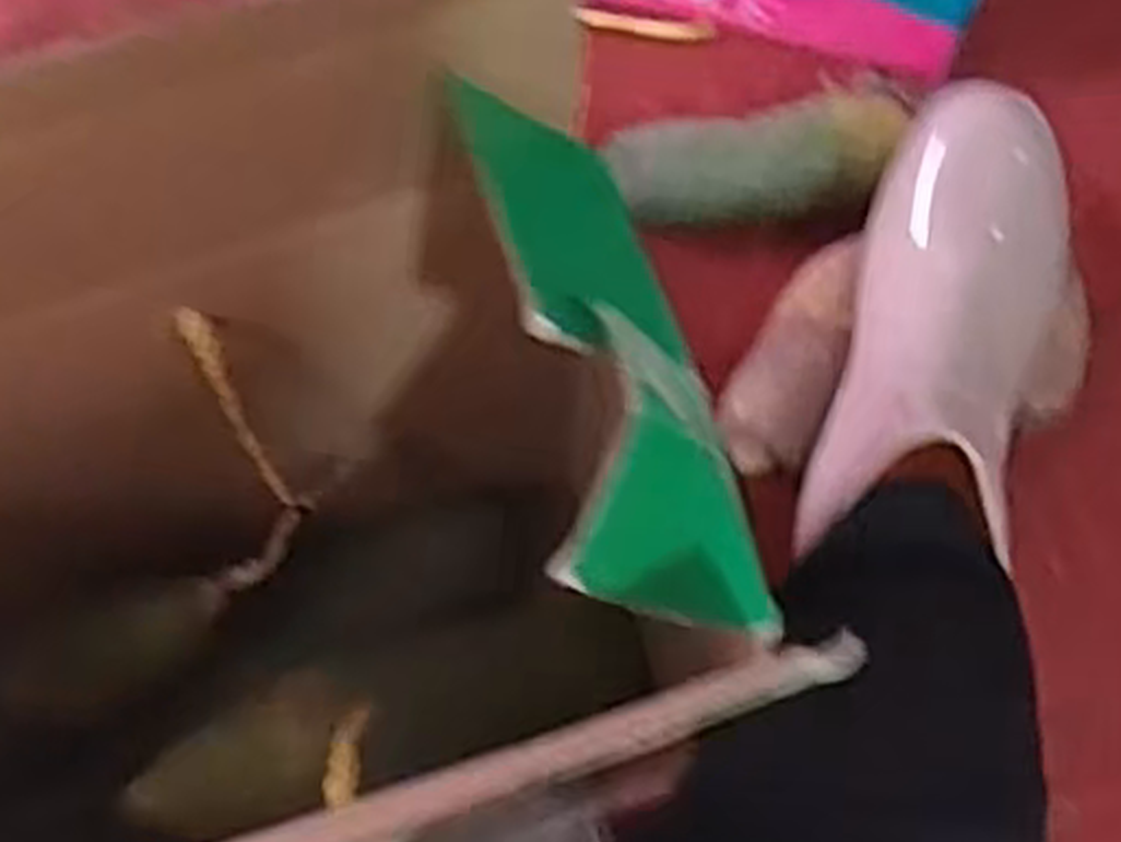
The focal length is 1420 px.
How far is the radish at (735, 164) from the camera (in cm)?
71.8
